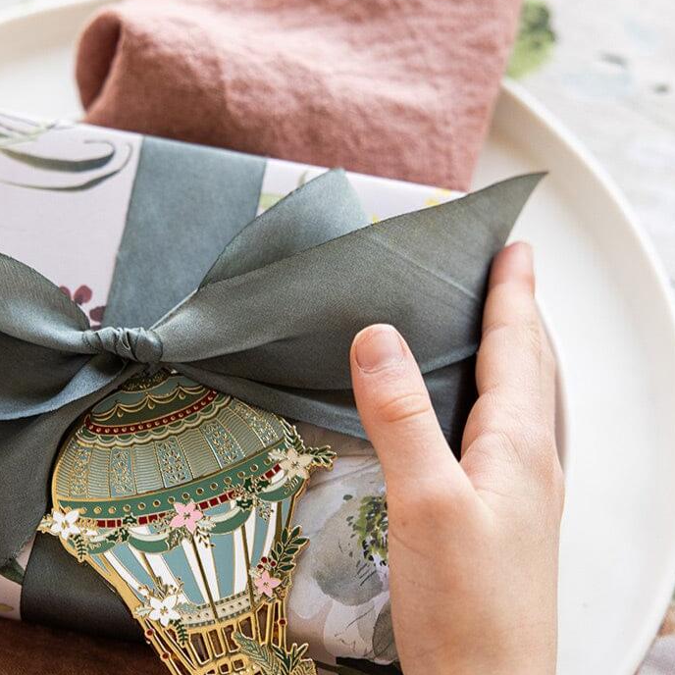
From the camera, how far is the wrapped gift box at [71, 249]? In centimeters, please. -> 47.2
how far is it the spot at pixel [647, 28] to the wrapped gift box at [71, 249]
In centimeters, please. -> 27.4
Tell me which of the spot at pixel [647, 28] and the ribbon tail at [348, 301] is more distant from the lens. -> spot at pixel [647, 28]
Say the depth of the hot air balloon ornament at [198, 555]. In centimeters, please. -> 43.2
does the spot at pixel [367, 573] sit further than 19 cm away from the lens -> Yes
